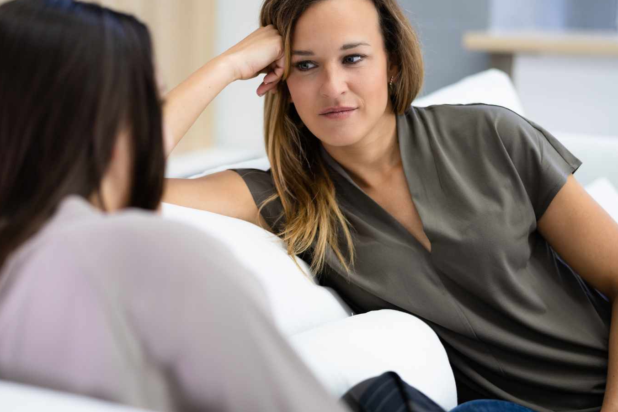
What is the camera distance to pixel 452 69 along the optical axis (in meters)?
3.29

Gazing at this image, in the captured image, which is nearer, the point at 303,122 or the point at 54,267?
the point at 54,267

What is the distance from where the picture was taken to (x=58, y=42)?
2.16 ft

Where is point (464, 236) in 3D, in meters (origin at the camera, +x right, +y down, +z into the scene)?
(0.25, 0.05, 1.29)

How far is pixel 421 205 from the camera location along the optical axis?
1.32 meters

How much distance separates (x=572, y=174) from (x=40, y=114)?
40.0 inches

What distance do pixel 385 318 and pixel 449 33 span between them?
2312mm

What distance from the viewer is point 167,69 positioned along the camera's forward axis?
3.13 metres

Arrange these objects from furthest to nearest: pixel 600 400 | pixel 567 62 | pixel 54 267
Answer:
1. pixel 567 62
2. pixel 600 400
3. pixel 54 267

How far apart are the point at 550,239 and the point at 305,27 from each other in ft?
1.77

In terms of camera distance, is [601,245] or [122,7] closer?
[601,245]

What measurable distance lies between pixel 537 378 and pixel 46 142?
93cm

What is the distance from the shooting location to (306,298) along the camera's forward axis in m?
1.21

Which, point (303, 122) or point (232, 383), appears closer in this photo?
point (232, 383)

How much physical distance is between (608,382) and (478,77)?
3.58 feet

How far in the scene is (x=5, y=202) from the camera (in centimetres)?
64

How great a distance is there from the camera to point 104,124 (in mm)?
655

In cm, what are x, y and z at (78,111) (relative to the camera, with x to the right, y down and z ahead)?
(-19, -8, 65)

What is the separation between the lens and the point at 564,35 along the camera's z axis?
3019 millimetres

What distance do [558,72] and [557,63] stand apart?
0.11 ft

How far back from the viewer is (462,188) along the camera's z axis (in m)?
1.32

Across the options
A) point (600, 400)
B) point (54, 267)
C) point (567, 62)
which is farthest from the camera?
point (567, 62)

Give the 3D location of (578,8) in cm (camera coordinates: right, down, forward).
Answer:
(125, -92, 379)
